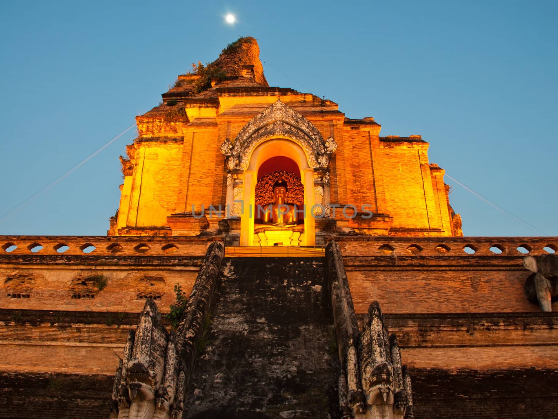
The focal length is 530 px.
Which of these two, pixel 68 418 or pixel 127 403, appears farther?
pixel 68 418

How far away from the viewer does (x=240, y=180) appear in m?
16.6

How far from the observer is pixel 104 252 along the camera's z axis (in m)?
13.2

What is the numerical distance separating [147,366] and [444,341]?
522cm

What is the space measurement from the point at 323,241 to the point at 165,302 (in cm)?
538

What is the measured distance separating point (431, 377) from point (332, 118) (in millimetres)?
12561

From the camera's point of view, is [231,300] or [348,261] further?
[348,261]

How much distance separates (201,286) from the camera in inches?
386

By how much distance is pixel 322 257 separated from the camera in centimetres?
1190

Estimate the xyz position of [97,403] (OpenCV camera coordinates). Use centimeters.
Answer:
(-277, 296, 817)

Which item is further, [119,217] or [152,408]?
[119,217]

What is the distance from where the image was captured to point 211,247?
38.8 feet

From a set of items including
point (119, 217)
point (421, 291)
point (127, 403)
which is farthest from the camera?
point (119, 217)

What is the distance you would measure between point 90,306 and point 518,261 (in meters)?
9.89

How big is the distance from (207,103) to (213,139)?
1822mm

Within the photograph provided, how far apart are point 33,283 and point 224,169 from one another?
792 centimetres

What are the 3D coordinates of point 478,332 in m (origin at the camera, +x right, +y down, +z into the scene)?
(3.51, 2.16, 9.39)

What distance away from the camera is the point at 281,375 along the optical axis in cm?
781

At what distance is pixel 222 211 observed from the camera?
17209 millimetres

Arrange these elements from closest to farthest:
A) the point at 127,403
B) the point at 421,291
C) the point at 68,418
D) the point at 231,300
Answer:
the point at 127,403 < the point at 68,418 < the point at 231,300 < the point at 421,291

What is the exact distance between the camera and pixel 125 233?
18721 mm

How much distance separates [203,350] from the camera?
841 cm

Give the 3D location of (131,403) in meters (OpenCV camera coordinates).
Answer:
(-1.84, 2.41, 6.67)
